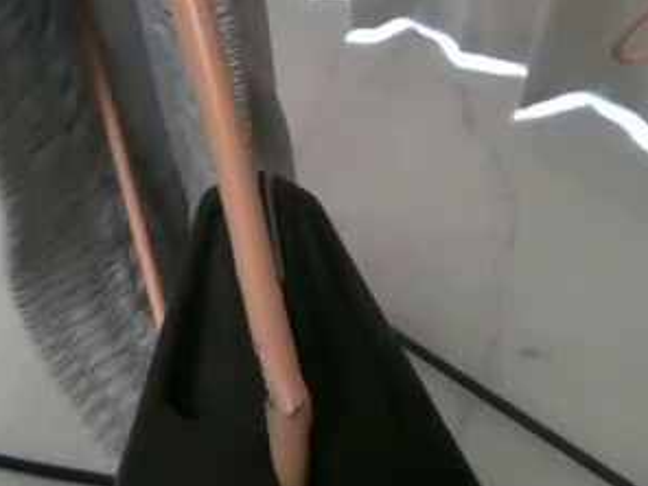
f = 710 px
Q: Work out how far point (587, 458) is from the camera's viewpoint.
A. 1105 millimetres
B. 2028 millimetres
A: A. 1105 millimetres
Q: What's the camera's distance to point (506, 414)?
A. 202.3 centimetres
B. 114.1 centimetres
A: B. 114.1 centimetres
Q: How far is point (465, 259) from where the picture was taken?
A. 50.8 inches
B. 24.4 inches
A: A. 50.8 inches
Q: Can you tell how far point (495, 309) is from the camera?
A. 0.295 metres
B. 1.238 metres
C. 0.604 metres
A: B. 1.238 metres
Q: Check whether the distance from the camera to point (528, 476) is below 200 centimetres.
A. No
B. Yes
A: B. Yes
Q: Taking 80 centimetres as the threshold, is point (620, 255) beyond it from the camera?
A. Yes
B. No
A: A. Yes
